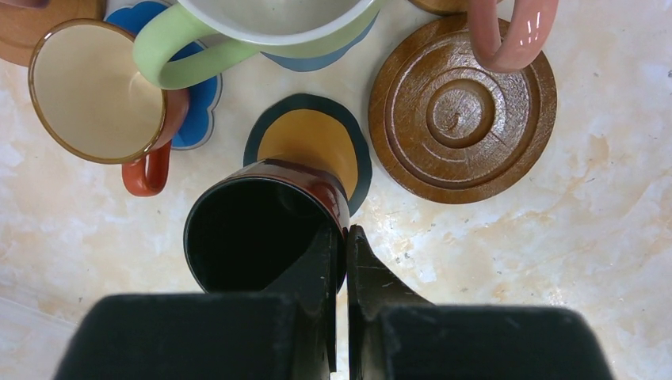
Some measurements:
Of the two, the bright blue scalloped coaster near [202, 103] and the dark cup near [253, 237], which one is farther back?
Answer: The bright blue scalloped coaster is further away.
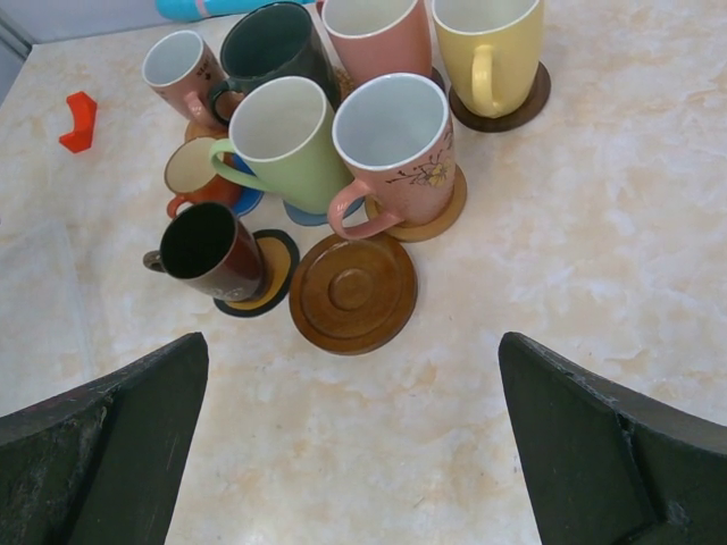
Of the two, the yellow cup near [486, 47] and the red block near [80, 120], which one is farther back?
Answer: The red block is further away.
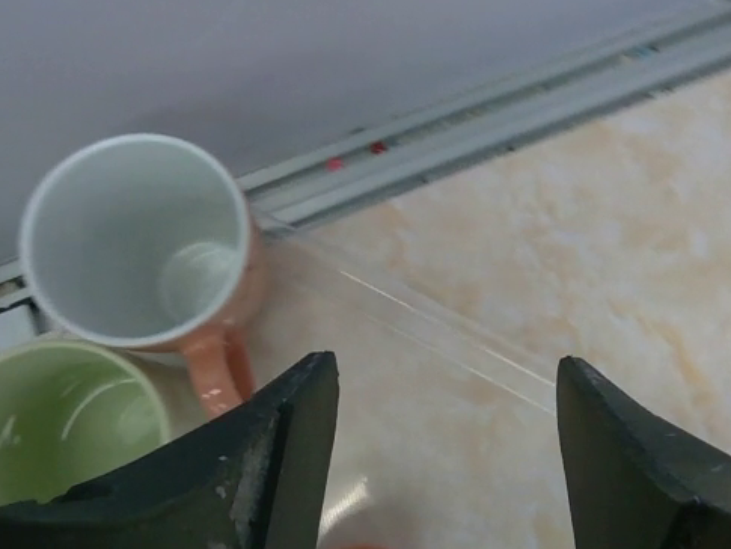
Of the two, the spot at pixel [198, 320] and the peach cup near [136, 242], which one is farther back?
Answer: The peach cup near [136, 242] is further away.
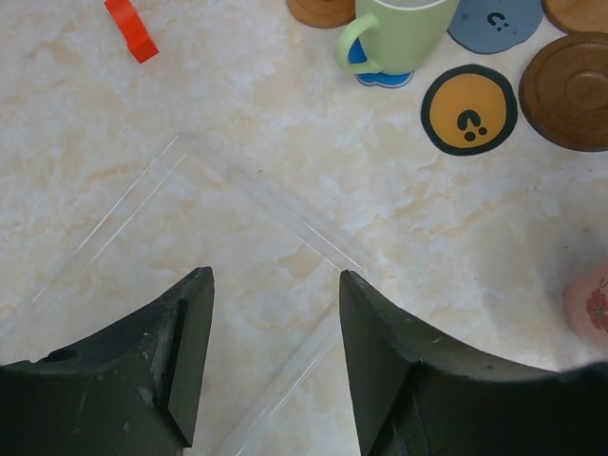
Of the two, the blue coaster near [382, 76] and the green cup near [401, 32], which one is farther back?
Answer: The blue coaster is further away.
